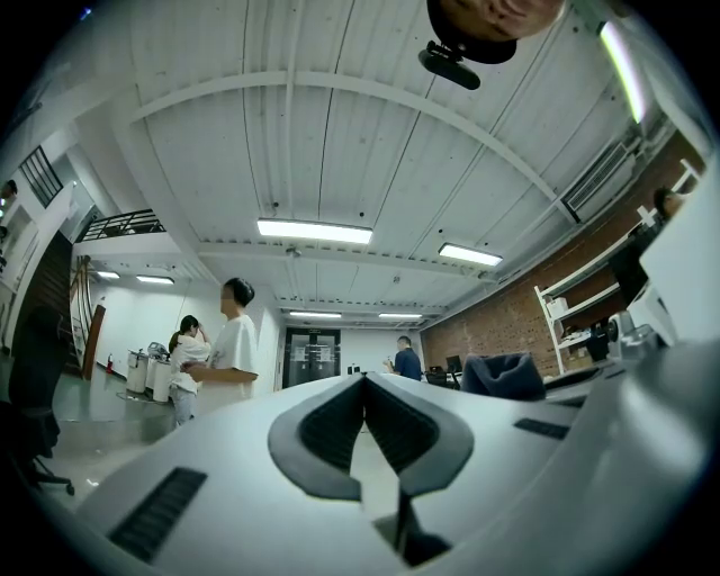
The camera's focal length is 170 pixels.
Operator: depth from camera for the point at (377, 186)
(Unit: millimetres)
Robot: 1590 mm
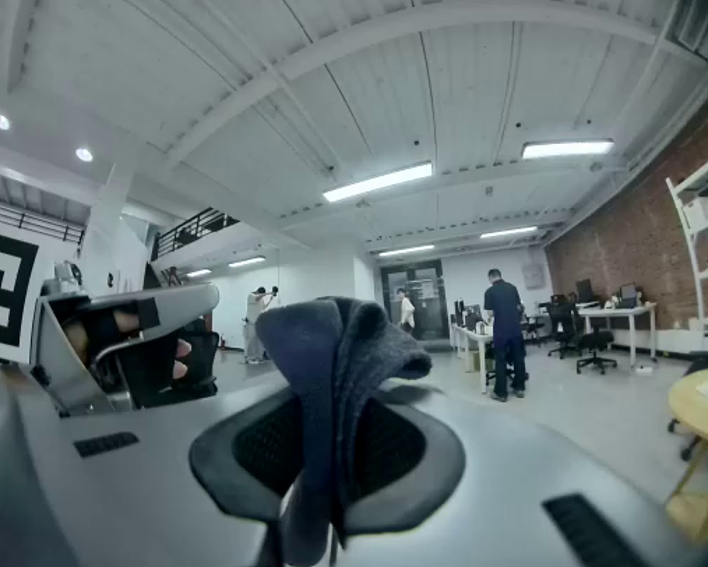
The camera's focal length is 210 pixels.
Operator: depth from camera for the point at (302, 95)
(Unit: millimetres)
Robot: 1299 mm
